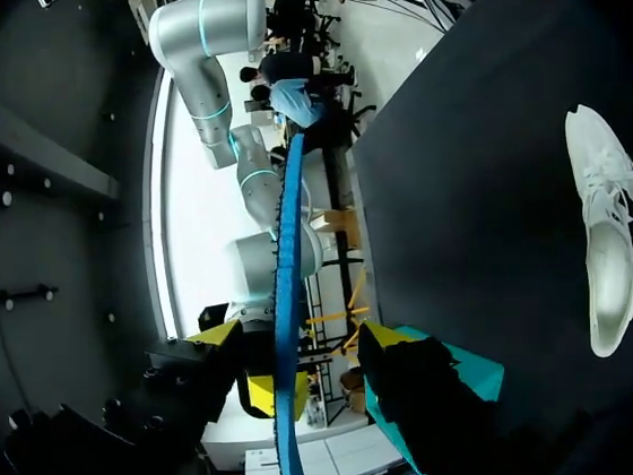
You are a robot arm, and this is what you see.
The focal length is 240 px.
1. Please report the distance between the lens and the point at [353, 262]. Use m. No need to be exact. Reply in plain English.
It's 3.2 m away.
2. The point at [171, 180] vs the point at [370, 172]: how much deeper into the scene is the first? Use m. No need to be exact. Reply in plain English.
Estimated 2.1 m.
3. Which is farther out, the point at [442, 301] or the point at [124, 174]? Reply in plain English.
The point at [124, 174], it's more distant.
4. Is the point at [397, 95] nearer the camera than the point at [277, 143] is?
Yep.
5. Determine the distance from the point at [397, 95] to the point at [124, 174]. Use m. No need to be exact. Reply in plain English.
Looks like 3.4 m.
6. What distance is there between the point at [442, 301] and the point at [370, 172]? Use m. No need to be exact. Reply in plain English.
0.5 m
